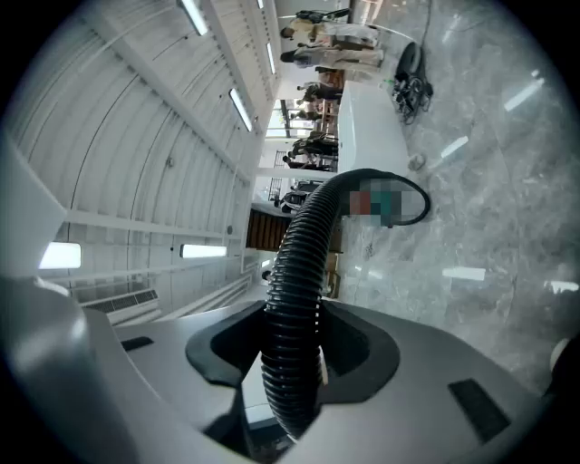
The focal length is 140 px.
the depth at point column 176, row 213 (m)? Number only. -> 1.73
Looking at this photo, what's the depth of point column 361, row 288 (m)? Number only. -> 1.87
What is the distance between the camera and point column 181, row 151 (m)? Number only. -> 1.58
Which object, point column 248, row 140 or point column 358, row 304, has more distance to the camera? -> point column 248, row 140
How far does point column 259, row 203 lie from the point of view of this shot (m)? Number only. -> 4.06
